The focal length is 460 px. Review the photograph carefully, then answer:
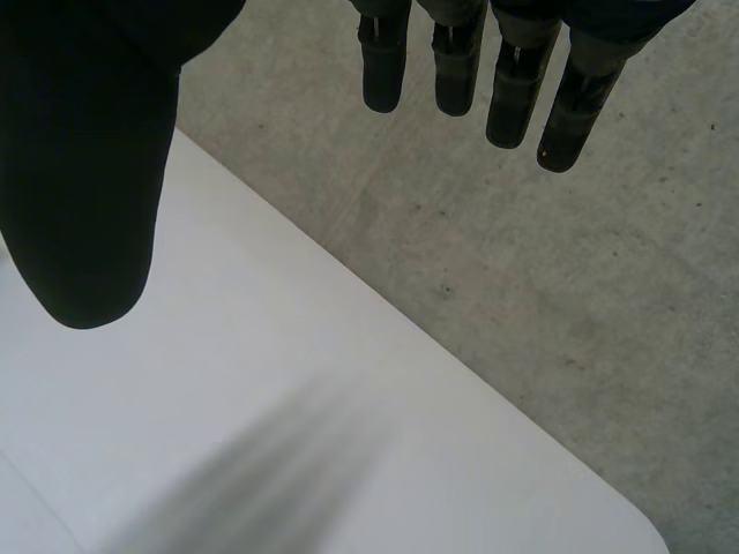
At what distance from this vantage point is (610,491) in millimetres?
637

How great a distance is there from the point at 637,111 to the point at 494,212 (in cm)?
21.5

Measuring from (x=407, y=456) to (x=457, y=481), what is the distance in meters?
0.062

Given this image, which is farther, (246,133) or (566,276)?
(246,133)

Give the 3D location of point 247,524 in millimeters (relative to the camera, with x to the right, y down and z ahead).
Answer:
(-78, 167, 300)

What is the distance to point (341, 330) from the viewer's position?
581 mm

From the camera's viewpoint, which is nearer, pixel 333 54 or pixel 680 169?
pixel 680 169

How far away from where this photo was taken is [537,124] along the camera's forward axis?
2.014ft

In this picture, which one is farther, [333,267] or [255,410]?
[333,267]

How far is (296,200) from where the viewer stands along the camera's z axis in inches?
30.73

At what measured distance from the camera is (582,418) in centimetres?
65.5

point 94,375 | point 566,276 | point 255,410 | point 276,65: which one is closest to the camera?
point 94,375

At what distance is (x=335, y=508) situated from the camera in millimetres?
348

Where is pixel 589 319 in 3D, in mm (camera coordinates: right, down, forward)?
(311, 64, 630)

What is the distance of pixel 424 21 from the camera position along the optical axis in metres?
0.650

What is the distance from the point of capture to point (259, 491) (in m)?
0.326

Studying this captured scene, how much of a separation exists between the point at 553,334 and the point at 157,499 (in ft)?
1.795

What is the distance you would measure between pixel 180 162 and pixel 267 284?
0.309 metres

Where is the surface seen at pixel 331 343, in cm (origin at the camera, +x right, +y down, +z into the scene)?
(-4.0, 8.4, 54.4)

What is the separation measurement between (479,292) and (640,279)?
0.212 m

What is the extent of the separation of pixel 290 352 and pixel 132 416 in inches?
7.24

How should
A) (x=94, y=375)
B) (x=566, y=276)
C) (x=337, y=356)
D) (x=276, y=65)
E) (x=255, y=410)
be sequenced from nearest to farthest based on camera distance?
(x=94, y=375)
(x=255, y=410)
(x=337, y=356)
(x=566, y=276)
(x=276, y=65)

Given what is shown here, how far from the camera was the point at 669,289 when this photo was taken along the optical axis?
0.586 m
